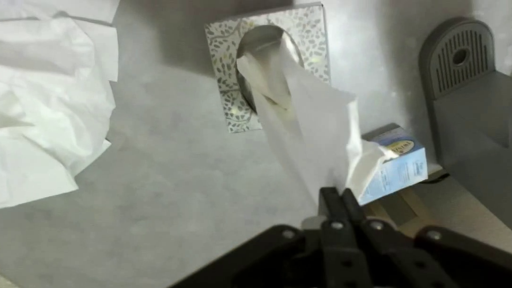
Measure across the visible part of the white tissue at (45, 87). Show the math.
True span ≈ 22.1 cm
Opposite edges: (45, 20), (45, 196)
Apparent span = 196 - 20 = 176 px
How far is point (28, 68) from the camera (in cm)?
37.2
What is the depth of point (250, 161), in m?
0.608
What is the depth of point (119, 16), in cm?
44.7
